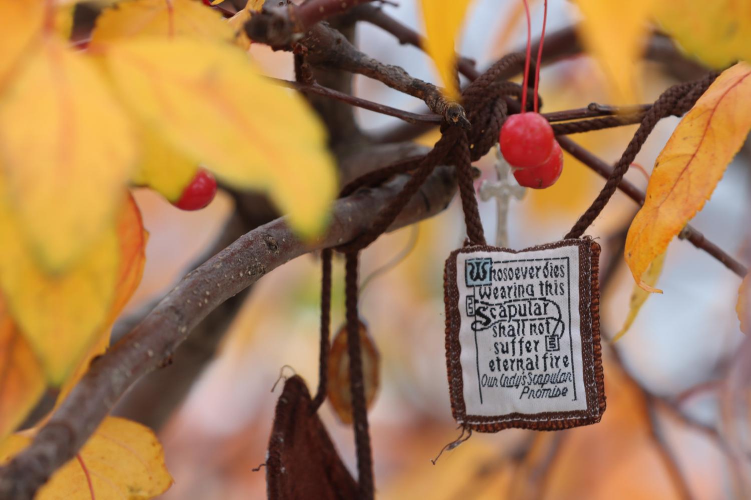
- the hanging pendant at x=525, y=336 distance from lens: 16.4 centimetres.
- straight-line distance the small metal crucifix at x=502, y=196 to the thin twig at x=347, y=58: 4.7 centimetres.
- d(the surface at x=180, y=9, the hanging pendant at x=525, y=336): 7.7 centimetres.
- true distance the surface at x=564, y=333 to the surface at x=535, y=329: 0.5 centimetres.
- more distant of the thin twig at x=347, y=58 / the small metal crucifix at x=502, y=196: The small metal crucifix.
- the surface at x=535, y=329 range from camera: 16.4 centimetres.
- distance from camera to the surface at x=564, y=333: 16.3 centimetres.
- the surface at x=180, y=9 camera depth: 13.3 centimetres.
